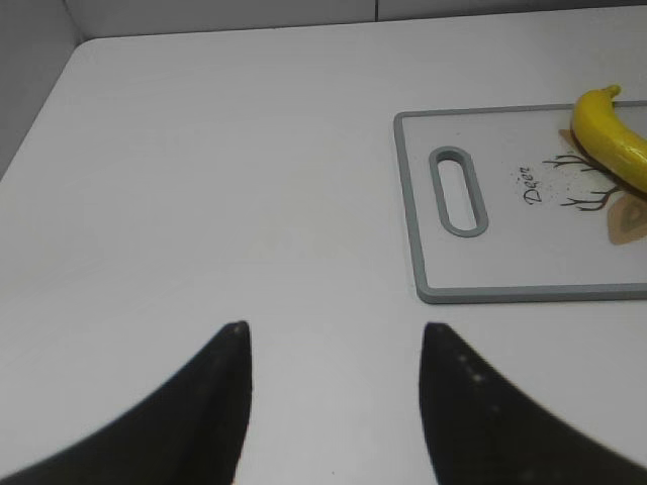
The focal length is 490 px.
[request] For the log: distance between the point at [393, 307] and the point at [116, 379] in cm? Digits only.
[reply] 21.1
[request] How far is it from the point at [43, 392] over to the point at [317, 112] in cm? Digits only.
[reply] 36.4
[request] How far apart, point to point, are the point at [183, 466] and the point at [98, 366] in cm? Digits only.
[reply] 33.9
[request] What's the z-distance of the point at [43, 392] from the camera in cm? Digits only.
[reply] 35.8
